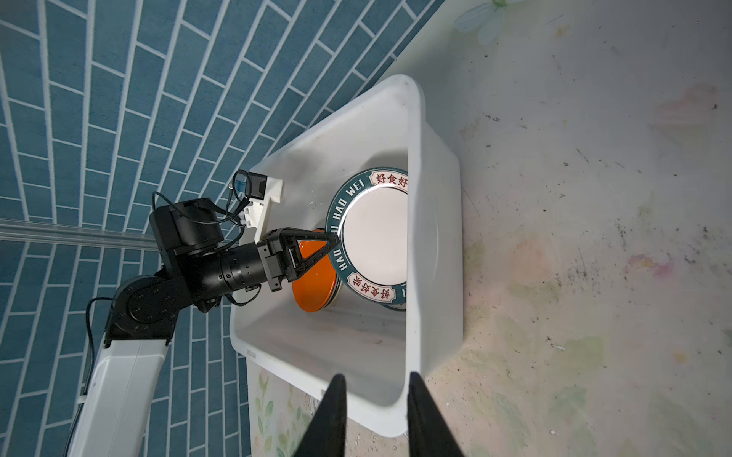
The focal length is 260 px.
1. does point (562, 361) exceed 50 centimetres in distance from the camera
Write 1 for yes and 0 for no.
0
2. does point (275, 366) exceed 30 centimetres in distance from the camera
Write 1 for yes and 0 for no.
1
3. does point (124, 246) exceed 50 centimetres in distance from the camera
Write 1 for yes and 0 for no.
1
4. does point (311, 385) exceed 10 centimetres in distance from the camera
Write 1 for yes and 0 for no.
1
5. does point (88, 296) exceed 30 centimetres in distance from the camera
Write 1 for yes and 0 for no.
1
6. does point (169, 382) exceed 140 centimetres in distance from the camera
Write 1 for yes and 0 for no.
0
